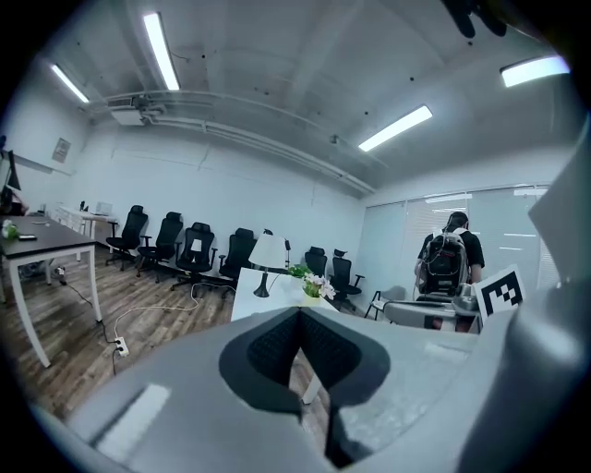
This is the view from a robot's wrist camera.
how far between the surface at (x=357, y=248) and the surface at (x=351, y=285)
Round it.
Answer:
3 feet
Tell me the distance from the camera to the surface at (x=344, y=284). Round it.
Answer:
9 feet
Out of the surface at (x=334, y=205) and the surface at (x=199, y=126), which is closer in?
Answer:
the surface at (x=199, y=126)
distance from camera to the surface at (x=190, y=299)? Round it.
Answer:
5 feet
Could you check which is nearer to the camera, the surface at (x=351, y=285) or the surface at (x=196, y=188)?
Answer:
the surface at (x=196, y=188)
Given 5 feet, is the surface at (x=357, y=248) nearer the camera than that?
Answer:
no
